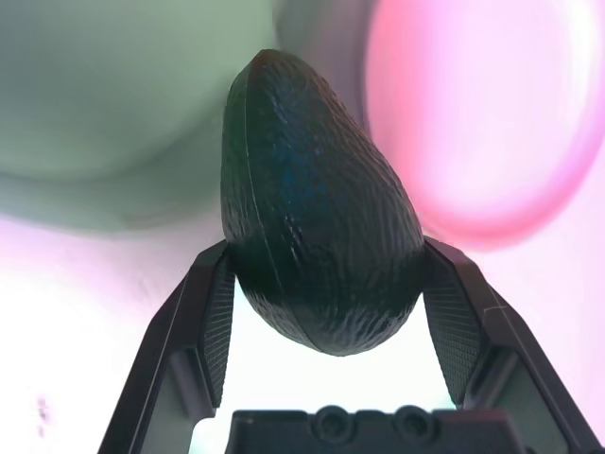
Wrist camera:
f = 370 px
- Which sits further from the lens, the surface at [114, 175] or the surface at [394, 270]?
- the surface at [114, 175]
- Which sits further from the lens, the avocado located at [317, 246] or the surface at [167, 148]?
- the surface at [167, 148]
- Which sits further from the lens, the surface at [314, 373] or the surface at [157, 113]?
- the surface at [314, 373]
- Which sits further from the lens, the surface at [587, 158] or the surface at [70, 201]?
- the surface at [587, 158]
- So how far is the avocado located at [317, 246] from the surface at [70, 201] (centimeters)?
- 12.1 centimetres
